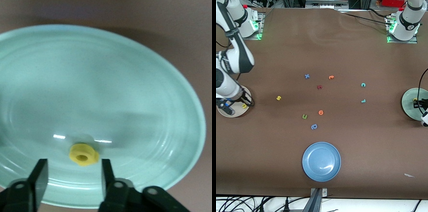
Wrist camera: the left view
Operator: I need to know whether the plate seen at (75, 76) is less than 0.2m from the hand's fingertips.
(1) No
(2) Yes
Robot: (2) Yes
